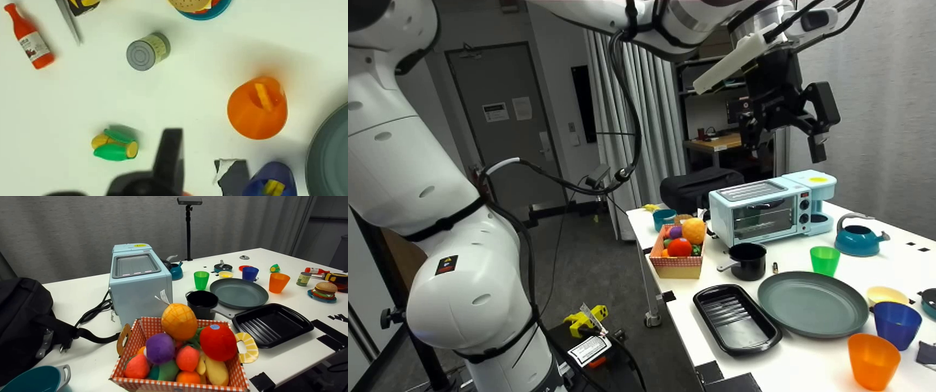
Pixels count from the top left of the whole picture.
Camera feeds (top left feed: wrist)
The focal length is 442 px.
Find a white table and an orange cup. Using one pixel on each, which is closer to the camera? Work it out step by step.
White table: pixel (56, 109), depth: about 74.4 cm
Orange cup: pixel (256, 109), depth: about 63.6 cm
Depths: 63.6 < 74.4
Answer: orange cup
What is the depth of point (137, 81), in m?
0.689
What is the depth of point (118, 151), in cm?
68.5
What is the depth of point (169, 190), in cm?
11.6
